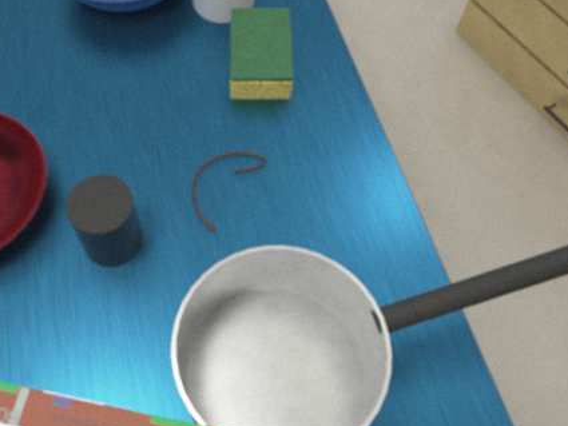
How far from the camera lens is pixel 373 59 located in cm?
194.4

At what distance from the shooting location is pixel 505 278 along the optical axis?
541 millimetres

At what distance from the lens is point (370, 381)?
1.883ft

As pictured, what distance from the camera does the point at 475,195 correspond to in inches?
69.15

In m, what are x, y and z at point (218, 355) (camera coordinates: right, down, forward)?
(-0.060, 0.130, 0.605)

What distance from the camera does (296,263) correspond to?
0.581 m

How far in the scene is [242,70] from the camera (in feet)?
2.341

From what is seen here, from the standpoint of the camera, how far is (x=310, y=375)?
604mm

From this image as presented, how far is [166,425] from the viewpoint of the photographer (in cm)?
34.8

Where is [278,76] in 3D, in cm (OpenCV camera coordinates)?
(-0.6, -14.8, 71.2)

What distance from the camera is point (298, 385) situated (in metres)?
0.599
